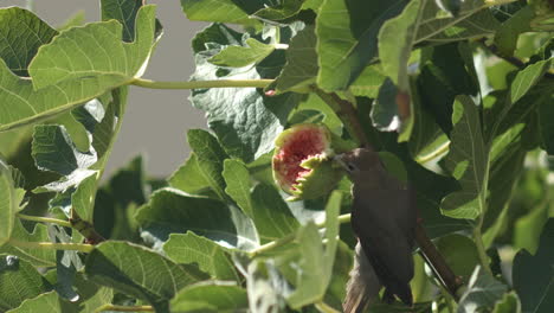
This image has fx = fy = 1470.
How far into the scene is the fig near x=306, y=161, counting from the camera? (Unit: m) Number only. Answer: 0.942
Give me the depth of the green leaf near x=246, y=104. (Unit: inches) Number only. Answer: 39.4
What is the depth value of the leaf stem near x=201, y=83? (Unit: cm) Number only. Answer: 95.2
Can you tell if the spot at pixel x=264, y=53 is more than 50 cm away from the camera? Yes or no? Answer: Yes.
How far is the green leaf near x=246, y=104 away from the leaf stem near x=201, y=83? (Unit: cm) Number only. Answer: 5.8
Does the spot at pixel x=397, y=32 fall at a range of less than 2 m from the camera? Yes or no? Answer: Yes.
